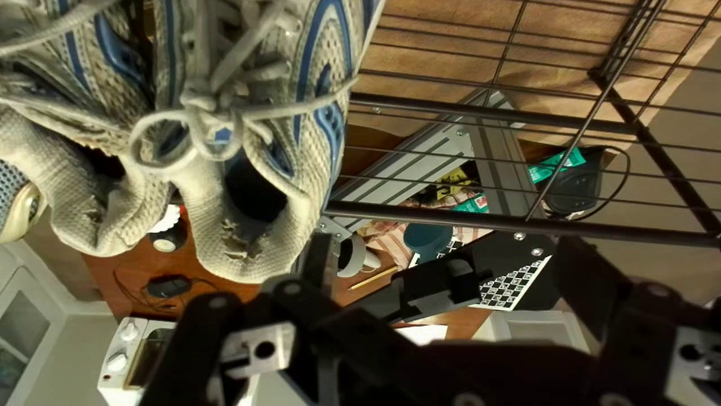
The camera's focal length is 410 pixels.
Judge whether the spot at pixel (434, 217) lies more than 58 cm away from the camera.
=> no
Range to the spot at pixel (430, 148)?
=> about 66 cm
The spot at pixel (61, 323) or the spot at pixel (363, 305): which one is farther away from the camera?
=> the spot at pixel (61, 323)
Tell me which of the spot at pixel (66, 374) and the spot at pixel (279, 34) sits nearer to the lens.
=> the spot at pixel (279, 34)
